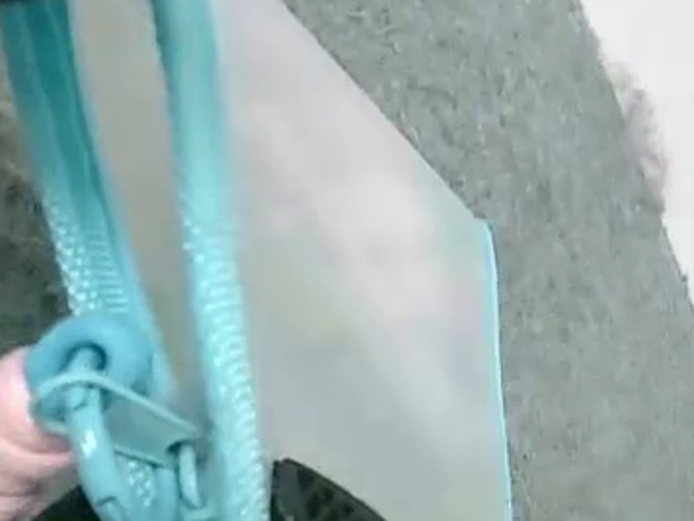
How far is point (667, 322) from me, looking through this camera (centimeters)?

44 centimeters

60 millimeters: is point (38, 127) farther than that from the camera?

yes

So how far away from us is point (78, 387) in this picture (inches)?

4 inches

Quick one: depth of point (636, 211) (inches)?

18 inches

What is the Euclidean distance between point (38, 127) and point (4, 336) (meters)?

0.09 meters

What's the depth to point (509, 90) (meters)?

0.41 meters

